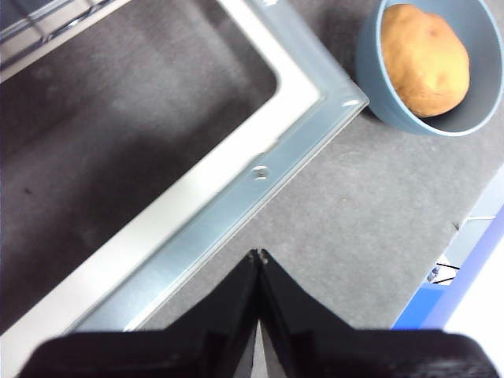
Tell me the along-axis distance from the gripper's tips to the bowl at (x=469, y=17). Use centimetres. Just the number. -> 20.3
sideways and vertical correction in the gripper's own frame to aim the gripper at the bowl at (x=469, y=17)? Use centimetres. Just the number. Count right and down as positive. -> +16.4, -9.9
